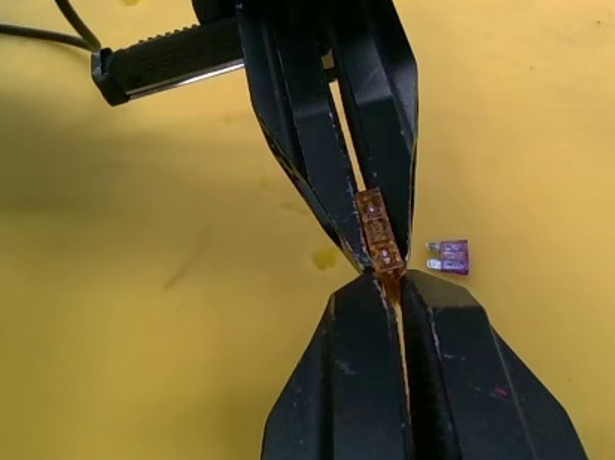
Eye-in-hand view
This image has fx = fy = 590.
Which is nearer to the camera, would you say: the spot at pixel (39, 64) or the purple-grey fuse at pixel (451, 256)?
The purple-grey fuse at pixel (451, 256), by the look of it.
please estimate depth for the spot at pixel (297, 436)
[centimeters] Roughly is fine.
Close to 6 centimeters.
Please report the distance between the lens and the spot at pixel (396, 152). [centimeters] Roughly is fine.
It's 13 centimeters away.
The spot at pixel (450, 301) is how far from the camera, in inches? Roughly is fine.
It's roughly 3 inches from the lens.
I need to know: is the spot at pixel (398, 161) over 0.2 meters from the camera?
no
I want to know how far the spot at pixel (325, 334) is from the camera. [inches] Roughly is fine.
Somewhere near 3 inches.
